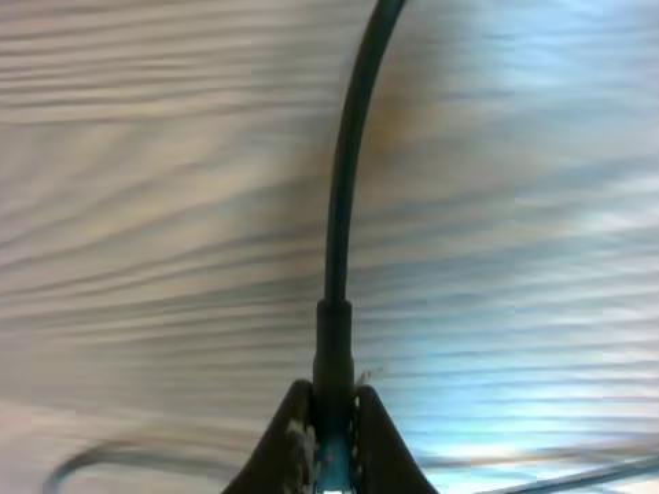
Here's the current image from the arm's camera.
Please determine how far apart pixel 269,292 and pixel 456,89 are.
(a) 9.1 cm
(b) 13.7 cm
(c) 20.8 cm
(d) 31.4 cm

(a) 9.1 cm

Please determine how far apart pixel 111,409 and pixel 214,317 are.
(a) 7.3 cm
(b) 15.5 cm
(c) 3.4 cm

(a) 7.3 cm

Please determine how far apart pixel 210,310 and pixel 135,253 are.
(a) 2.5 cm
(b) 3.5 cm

(b) 3.5 cm

